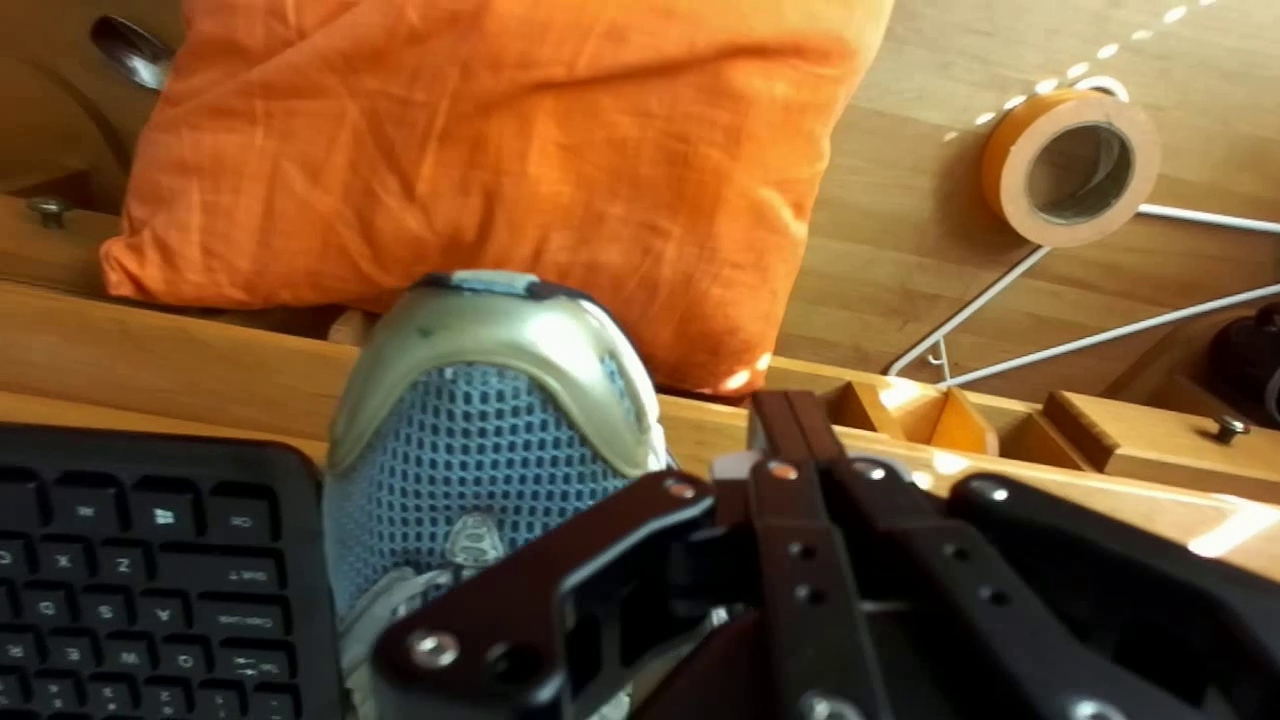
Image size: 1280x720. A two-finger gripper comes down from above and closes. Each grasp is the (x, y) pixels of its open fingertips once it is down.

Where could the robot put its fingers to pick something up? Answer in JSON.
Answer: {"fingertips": [[1024, 261], [1057, 179]]}

